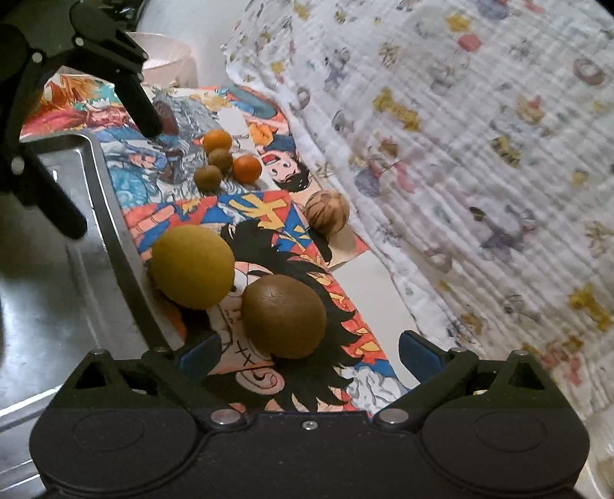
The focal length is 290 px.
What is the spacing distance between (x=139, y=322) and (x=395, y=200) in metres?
0.29

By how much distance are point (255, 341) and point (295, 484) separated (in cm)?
16.8

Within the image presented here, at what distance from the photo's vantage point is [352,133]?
343mm

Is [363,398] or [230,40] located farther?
[230,40]

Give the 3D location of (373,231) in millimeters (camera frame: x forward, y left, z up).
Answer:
(353, -79, 42)

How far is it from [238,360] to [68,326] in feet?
0.42

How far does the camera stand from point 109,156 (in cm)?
22.7

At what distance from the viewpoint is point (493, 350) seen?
0.27 metres

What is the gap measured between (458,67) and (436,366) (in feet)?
1.01

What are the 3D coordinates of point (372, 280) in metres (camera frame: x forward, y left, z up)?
(0.328, -0.071, -0.018)

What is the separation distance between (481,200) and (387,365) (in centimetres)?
19.2

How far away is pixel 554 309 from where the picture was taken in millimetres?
208

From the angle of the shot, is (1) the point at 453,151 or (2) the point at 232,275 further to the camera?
(1) the point at 453,151

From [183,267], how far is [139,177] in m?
0.15

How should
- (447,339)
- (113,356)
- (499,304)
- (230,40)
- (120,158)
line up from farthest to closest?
(230,40), (447,339), (499,304), (120,158), (113,356)

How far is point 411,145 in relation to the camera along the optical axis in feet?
0.96

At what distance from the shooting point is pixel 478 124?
0.23 m

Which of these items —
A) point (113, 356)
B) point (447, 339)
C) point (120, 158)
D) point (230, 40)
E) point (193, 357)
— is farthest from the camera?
point (230, 40)

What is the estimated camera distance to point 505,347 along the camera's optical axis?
25.8 centimetres

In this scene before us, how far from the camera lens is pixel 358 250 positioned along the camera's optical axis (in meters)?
0.35

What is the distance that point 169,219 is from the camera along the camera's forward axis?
23.3 centimetres

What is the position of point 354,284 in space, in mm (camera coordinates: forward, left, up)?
(309, -47, -21)

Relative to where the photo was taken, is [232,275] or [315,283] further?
[315,283]
